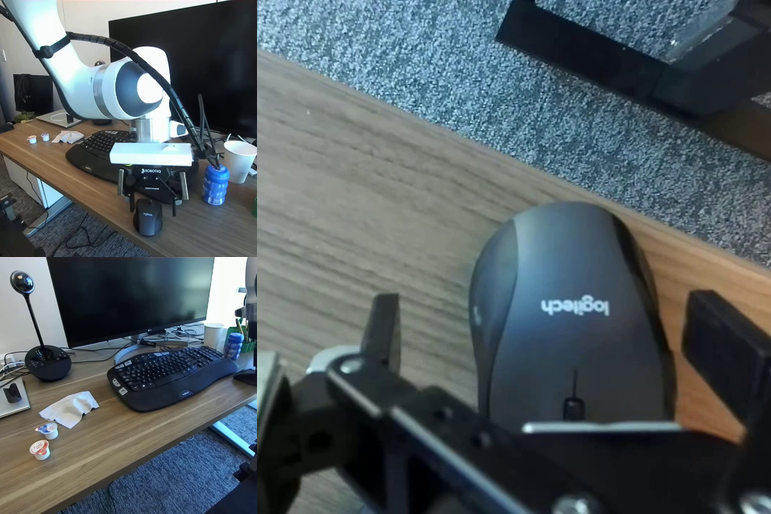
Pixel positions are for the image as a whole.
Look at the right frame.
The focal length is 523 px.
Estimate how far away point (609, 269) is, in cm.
17.6
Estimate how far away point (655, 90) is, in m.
0.814
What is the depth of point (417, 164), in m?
0.201
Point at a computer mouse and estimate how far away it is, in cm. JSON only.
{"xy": [572, 308], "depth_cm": 17.0}
